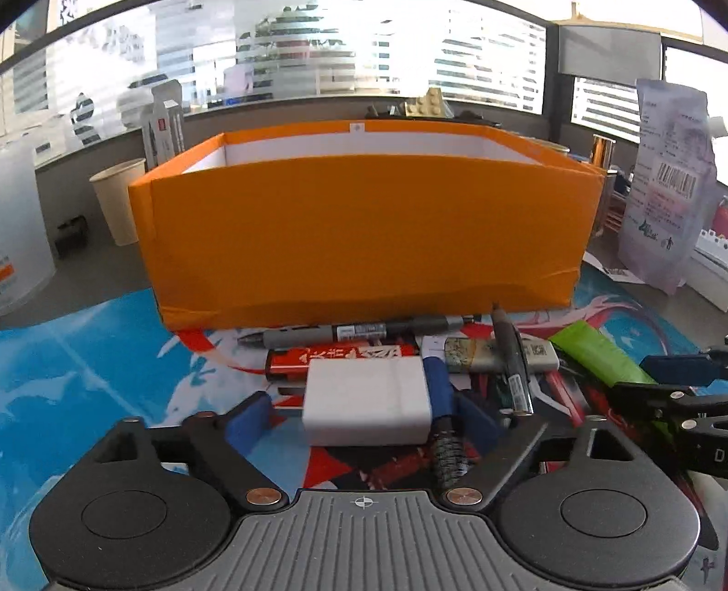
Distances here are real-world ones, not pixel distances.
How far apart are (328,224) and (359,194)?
2.2cm

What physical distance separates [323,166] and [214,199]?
0.058 metres

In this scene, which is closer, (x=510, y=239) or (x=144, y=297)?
(x=510, y=239)

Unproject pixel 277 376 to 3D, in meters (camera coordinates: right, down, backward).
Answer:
(-0.045, 0.042, -0.171)

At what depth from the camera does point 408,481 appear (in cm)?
12.6

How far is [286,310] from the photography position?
0.198m

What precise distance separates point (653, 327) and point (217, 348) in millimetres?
324

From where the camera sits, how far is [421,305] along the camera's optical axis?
0.662ft

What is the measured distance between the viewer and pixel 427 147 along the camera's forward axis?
1.092 ft

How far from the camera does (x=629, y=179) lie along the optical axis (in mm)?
405

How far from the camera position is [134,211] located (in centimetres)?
15.4

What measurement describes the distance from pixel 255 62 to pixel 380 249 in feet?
1.308

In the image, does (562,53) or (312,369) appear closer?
(312,369)

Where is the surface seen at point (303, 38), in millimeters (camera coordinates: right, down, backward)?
(-86, -368, -381)

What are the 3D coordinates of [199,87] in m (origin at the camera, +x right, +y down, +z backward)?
(-0.228, -0.294, -0.372)

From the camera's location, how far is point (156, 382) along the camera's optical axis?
0.167m

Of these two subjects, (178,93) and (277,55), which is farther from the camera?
(277,55)

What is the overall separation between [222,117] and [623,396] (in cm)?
52.2

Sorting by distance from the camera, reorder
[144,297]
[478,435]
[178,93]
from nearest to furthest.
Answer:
[478,435]
[144,297]
[178,93]

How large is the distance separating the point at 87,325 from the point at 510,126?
27.18 inches

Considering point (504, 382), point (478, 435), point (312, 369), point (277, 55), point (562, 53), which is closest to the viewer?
point (478, 435)

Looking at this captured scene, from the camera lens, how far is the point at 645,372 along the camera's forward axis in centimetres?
15.0

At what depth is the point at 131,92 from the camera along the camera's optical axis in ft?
1.096
